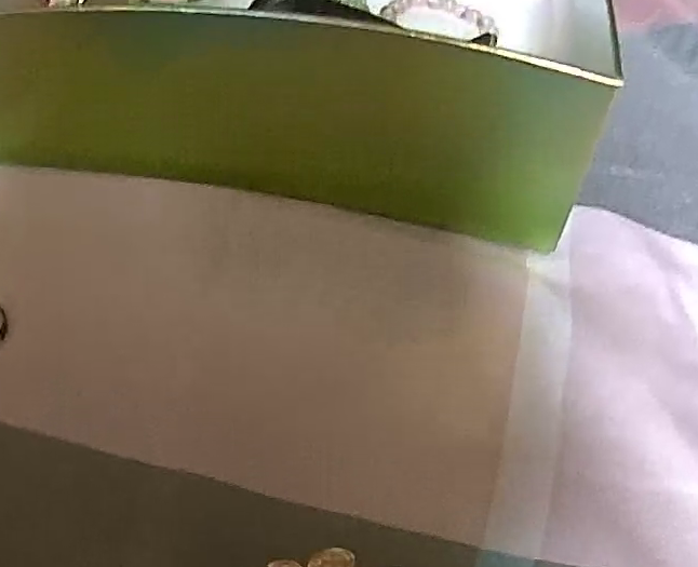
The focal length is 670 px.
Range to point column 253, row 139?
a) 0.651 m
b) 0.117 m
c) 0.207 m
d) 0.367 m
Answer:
c
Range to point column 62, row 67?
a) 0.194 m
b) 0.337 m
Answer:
a
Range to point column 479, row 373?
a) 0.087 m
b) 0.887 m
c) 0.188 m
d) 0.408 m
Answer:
c
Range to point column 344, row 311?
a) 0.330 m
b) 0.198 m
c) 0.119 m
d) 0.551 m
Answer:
b
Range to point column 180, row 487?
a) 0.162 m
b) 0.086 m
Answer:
a
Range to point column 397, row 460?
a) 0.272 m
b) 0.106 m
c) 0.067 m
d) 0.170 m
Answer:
d
